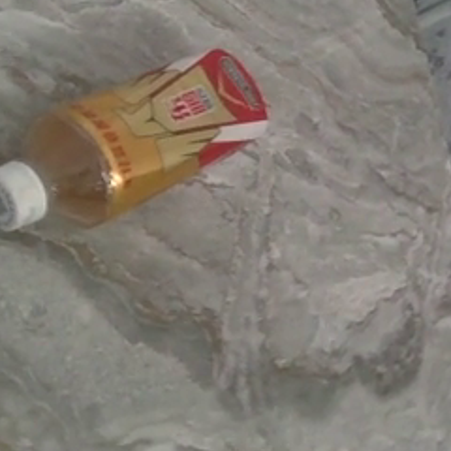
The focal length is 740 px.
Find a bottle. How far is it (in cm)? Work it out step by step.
Pixel: (106, 151)
Opposite edges: (95, 95), (145, 200)
Apparent size = √((145 - 95)² + (200 - 95)²) = 116 px
Physical size ≈ 6.0 cm
Distance from the camera = focal length × physical size / apparent size = 740 × 6.0 / 116 = 38.3 cm
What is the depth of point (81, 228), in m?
0.416
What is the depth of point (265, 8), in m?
0.612
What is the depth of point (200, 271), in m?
0.480
